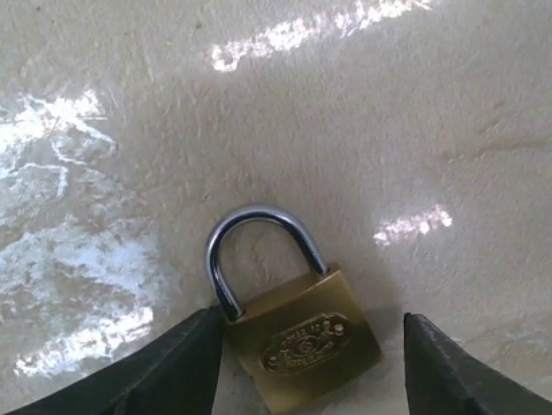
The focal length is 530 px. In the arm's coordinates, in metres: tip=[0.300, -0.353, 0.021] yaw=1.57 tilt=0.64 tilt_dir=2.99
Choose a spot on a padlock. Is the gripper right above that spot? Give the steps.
Padlock: pixel (298, 334)
Spot straight below the gripper: (310, 324)
Error right in the picture ≈ -0.003 m
Error up in the picture ≈ -0.002 m
Picture right, in the arm's axes = (cos(yaw), sin(yaw)) = (cos(1.57), sin(1.57)) = (0.001, 1.000)
Picture up, in the arm's axes = (-sin(yaw), cos(yaw)) = (-1.000, 0.001)
Move = error right × picture right + error up × picture up = -0.003 × (0.001, 1.000) + (-0.002) × (-1.000, 0.001) = (0.002, -0.003) m
New position = tip + move = (0.300, -0.353) + (0.002, -0.003) = (0.302, -0.356) m
Length of the move = √(0.002² + (-0.003)²) = 0.004 m
Lined up (within 0.02 m)? 0.004 < 0.02, so yes
